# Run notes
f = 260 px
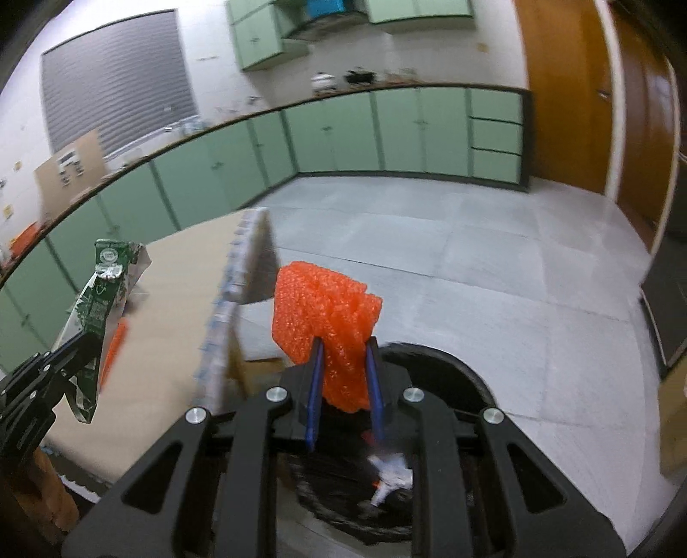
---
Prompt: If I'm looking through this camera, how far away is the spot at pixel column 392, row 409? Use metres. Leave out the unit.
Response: 0.07

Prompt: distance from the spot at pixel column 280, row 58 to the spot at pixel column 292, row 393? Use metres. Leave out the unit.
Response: 3.05

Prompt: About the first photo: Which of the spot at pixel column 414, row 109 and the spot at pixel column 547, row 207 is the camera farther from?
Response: spot at pixel column 414, row 109

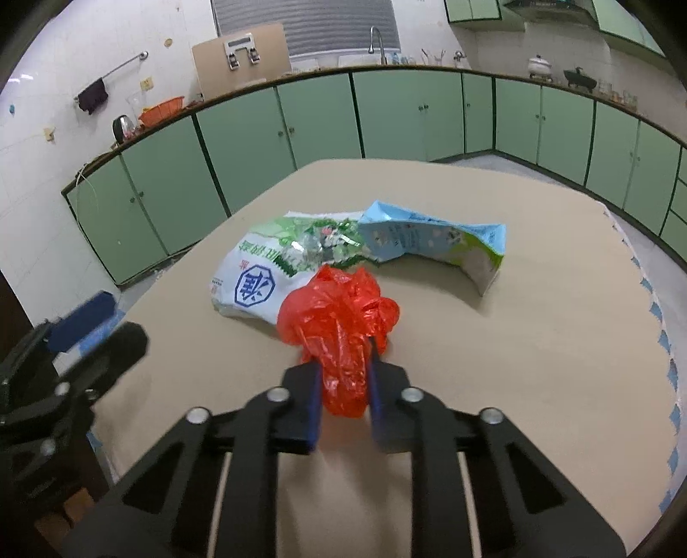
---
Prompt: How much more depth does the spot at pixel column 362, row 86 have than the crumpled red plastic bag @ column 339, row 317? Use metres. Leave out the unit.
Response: 1.09

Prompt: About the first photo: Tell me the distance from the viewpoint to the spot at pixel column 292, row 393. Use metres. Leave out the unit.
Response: 0.08

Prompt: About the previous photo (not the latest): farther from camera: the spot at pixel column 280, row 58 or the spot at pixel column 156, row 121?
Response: spot at pixel column 280, row 58

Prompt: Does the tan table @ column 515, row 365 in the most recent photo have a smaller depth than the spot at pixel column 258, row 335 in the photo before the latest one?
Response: Yes

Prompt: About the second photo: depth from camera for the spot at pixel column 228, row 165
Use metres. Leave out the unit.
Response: 1.20

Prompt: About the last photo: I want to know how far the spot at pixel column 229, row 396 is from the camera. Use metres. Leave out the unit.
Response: 0.15

